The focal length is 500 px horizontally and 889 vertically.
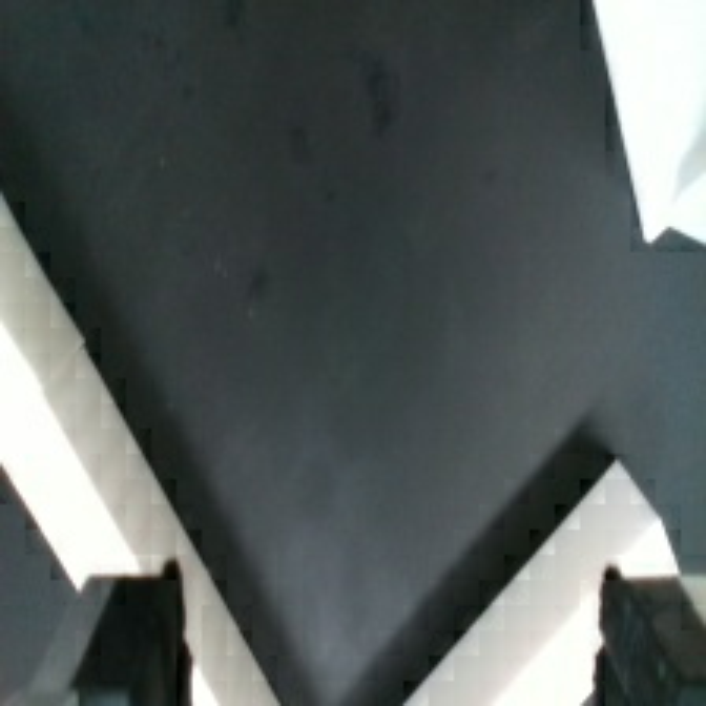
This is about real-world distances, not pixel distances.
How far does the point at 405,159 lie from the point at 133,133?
0.320ft

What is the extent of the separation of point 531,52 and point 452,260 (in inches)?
1.96

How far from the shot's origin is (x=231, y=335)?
192 millimetres

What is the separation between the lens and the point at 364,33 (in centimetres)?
17.6

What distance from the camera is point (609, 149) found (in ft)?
0.614

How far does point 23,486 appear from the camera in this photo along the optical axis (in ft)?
0.558

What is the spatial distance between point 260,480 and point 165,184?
0.074m

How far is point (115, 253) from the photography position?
18.5 centimetres

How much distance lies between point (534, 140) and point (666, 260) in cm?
6.1

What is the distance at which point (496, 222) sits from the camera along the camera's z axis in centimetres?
19.0

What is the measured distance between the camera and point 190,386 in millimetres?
195

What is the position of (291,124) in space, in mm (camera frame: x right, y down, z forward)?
(-24, -45, 180)

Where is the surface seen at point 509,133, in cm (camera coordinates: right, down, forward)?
(5.6, -4.4, 18.4)

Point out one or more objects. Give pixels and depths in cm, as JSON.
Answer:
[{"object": "box", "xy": [70, 405], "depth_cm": 17.6}]

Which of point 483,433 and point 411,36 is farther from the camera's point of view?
point 483,433

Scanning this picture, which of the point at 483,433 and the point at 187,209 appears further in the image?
the point at 483,433

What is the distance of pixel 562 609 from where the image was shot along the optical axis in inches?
7.48
